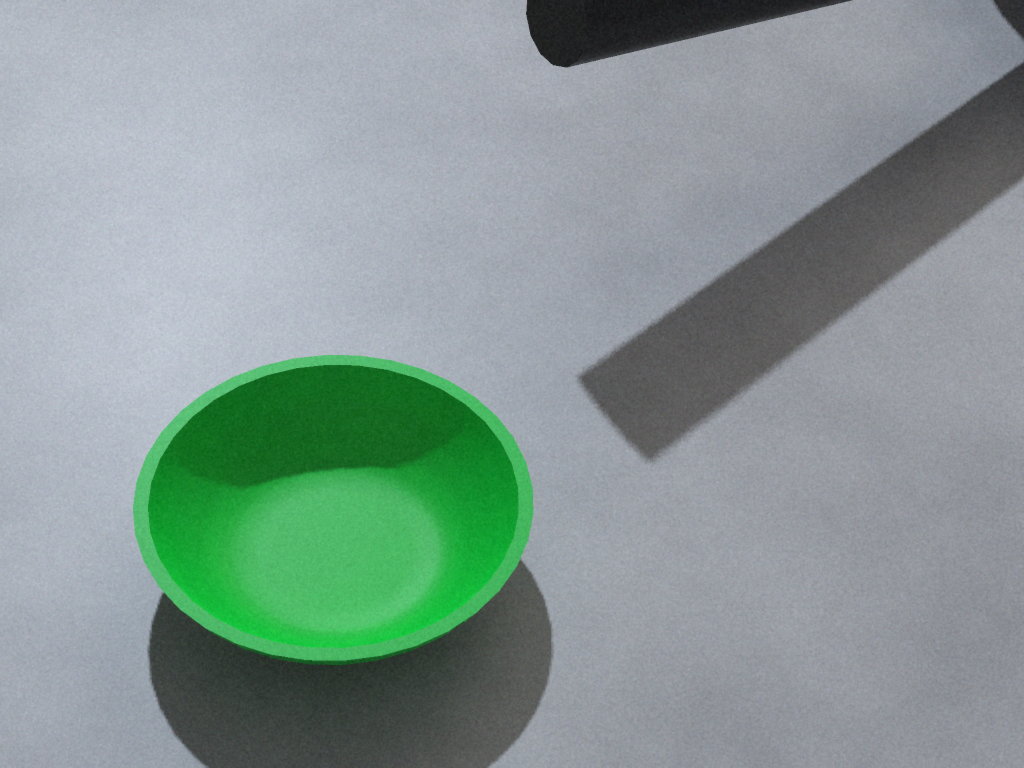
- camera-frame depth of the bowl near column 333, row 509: 17.3 inches.
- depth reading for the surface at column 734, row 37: 22.3 inches.
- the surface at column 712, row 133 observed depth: 21.2 inches.
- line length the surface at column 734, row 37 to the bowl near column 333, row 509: 7.9 inches.
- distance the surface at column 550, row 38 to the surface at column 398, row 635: 5.6 inches.
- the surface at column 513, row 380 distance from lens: 18.6 inches.
